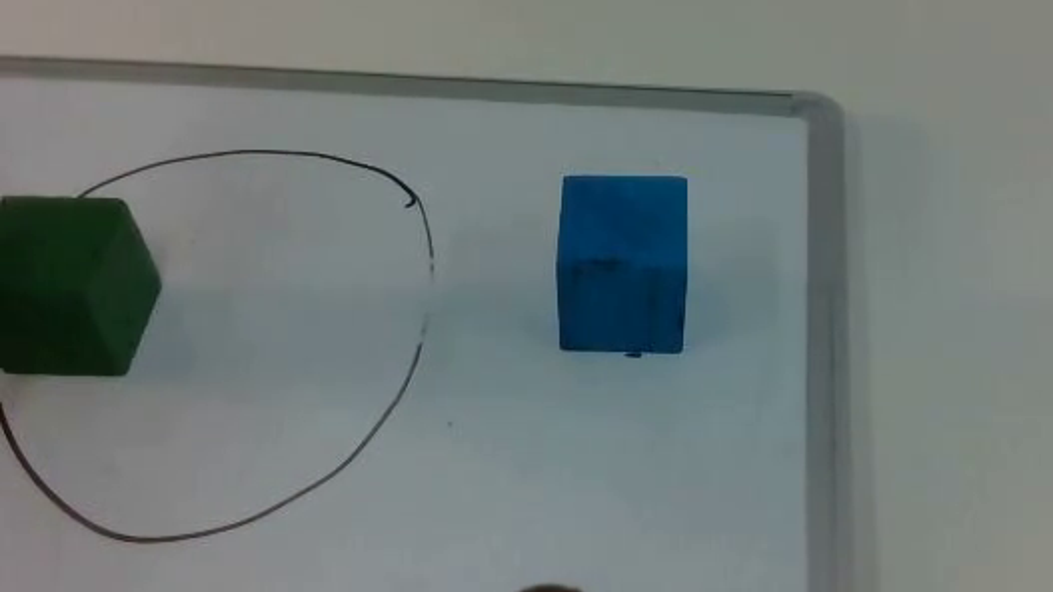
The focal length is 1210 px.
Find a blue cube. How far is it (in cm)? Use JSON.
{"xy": [622, 263], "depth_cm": 44.5}
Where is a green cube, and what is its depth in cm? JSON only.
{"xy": [78, 283], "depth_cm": 44.2}
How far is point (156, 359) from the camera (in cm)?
48.5
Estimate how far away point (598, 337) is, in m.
0.476
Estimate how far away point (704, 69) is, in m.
0.608
